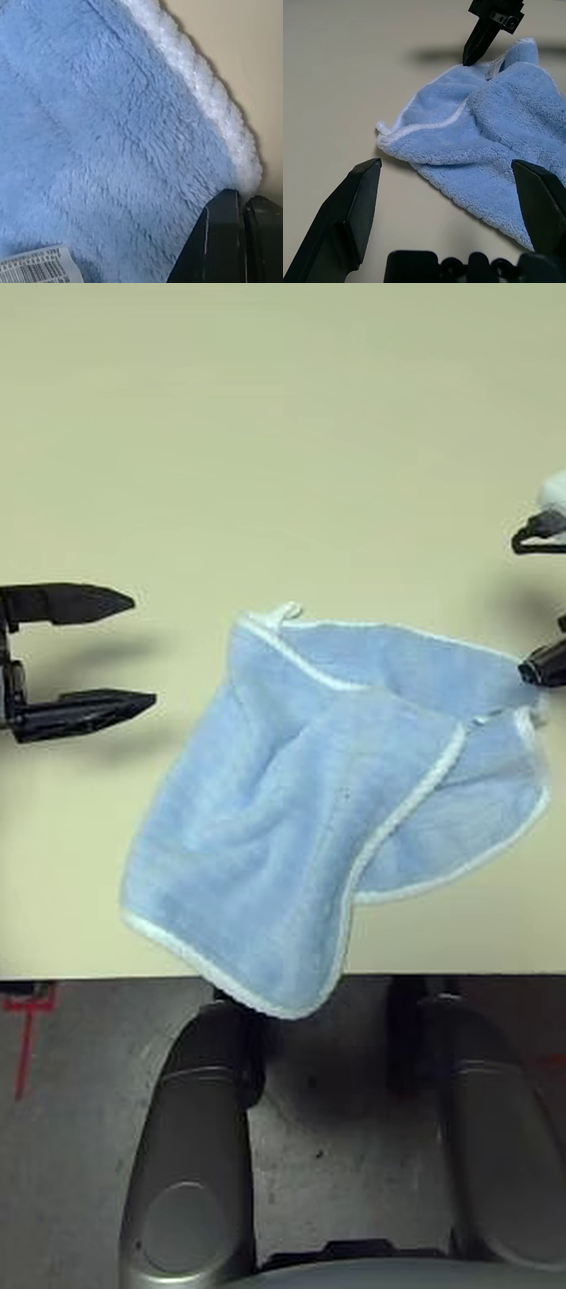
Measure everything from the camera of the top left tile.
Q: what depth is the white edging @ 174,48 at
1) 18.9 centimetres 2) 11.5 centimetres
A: 2
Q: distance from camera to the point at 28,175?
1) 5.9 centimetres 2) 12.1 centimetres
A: 2
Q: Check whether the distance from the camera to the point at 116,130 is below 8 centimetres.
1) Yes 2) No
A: 2
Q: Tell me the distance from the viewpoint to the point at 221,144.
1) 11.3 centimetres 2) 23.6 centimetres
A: 1
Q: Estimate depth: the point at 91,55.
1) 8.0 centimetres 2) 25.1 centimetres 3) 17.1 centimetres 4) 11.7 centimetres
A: 4
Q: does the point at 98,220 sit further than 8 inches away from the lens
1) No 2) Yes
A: 1
